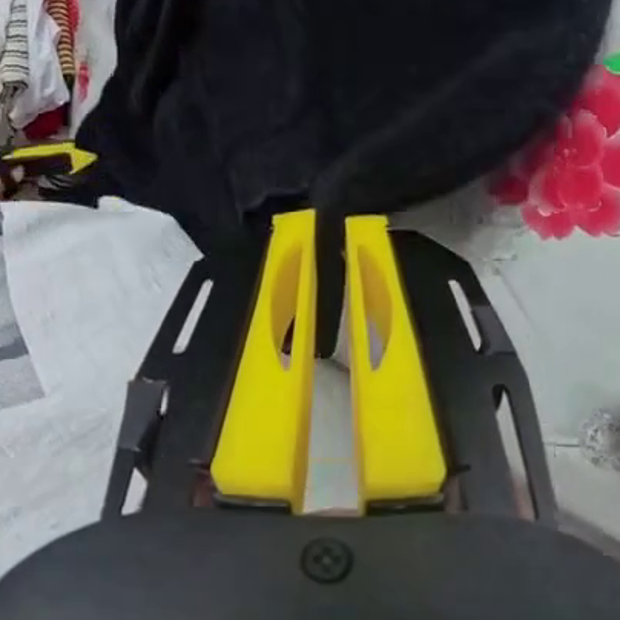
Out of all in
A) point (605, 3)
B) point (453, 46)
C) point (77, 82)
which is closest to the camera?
point (605, 3)

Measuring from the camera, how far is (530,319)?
0.23 meters

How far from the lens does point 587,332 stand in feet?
0.69

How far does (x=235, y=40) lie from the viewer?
12.25 inches

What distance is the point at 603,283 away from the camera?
19.7cm

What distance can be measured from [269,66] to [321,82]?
56mm

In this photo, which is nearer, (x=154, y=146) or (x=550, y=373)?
(x=550, y=373)

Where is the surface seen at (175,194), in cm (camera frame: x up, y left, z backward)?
(12.8, 15.4, -46.5)

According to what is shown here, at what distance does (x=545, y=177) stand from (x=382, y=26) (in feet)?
0.43

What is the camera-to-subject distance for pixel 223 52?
0.33m

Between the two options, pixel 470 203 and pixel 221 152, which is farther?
pixel 221 152

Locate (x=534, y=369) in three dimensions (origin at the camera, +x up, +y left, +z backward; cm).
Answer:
(-3.9, -13.3, -24.0)

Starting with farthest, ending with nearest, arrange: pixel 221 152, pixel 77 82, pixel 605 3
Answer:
1. pixel 77 82
2. pixel 221 152
3. pixel 605 3

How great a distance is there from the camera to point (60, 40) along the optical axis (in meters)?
0.74

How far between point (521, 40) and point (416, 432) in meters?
0.19

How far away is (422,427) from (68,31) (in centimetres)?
109.7

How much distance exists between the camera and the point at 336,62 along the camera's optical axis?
0.25 metres

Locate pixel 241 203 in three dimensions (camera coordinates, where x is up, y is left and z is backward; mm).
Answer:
(91, 60, -365)

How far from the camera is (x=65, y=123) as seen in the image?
0.90m

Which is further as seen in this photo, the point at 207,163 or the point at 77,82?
the point at 77,82

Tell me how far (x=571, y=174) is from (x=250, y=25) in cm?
26.3

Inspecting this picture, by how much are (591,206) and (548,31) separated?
0.294 ft

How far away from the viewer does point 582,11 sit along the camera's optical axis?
0.14m
